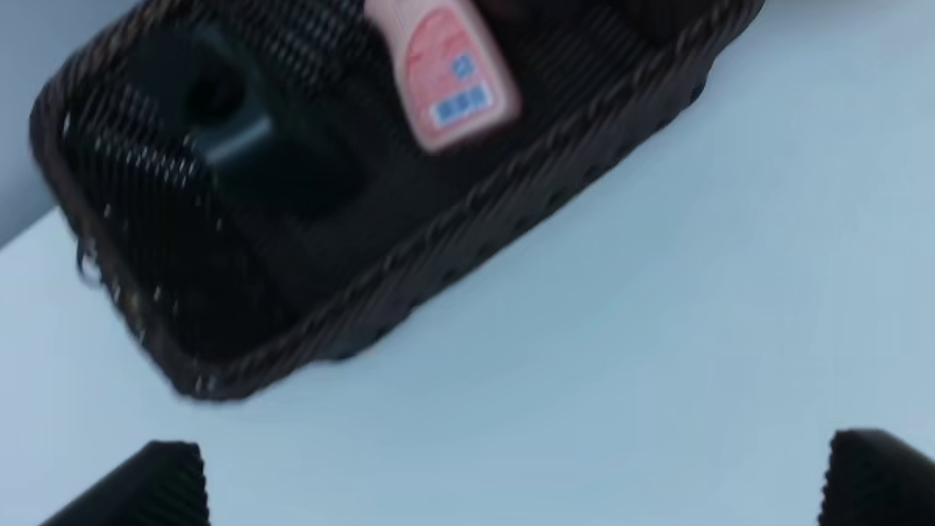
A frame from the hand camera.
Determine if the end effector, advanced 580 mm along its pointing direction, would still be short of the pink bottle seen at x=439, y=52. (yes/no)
no
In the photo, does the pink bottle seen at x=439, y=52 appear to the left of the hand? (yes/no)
yes
